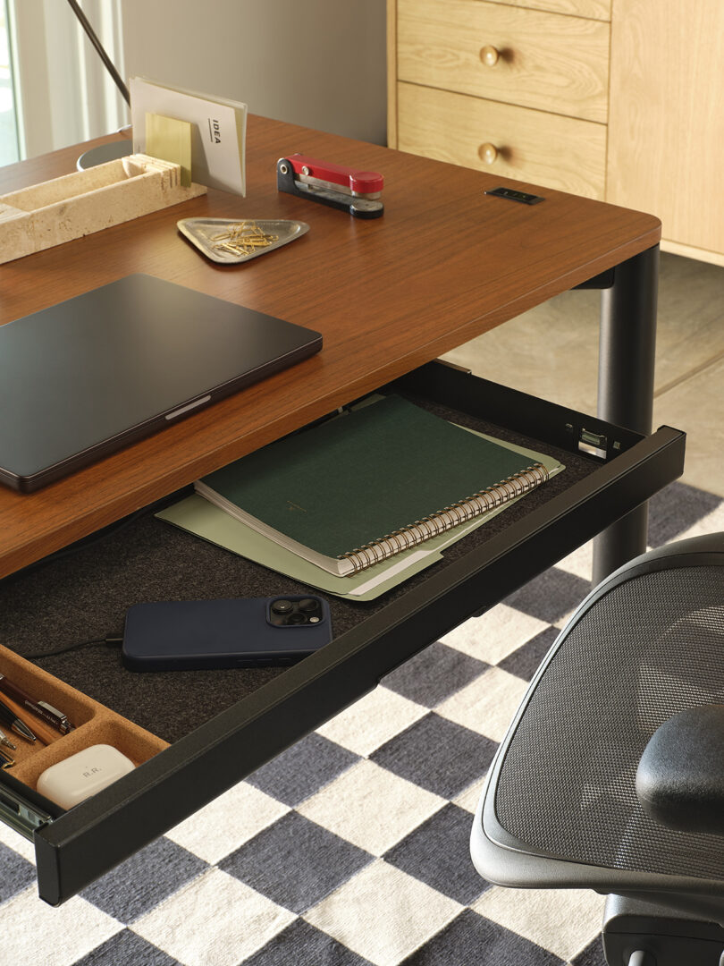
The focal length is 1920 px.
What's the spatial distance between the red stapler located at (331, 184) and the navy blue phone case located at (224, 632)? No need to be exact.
0.5 m
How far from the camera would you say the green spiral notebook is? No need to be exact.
1.5 m
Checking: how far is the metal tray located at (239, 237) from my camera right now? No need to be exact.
1.6 m
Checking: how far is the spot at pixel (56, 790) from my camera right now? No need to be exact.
1.2 m
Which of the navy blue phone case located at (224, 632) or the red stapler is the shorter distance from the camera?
the navy blue phone case
